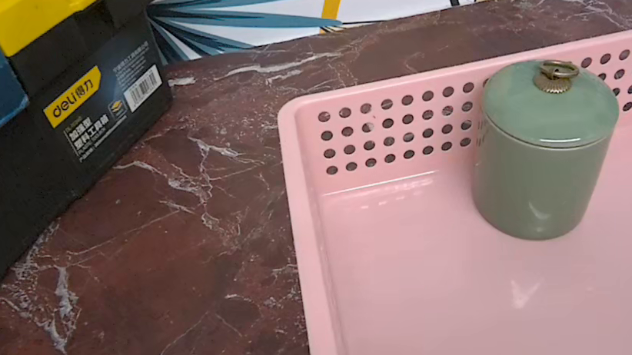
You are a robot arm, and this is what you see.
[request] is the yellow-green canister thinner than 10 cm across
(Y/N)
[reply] Y.
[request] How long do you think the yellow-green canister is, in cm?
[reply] 11.0 cm.
